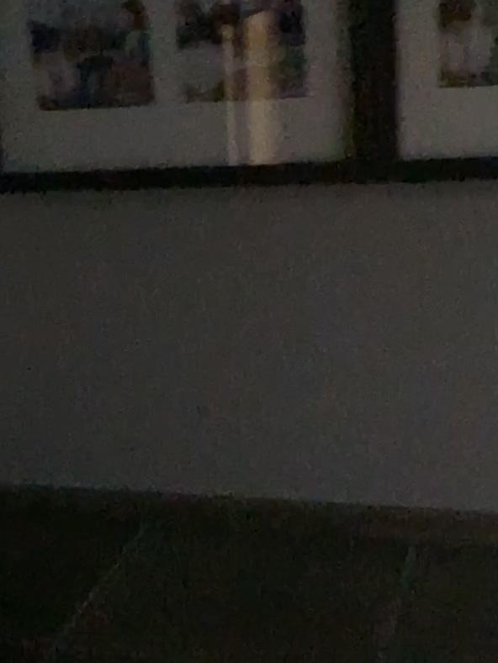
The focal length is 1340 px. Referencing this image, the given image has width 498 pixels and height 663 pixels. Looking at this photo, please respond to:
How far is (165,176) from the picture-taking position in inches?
124

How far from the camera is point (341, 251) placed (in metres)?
3.13

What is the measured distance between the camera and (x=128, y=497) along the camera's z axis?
347 cm

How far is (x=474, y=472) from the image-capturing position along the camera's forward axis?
321 cm

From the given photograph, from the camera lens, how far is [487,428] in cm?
317

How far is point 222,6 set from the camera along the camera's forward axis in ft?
9.96

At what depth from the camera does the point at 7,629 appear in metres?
2.90

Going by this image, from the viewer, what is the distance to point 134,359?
3.36 meters

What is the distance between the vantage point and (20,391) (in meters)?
3.46
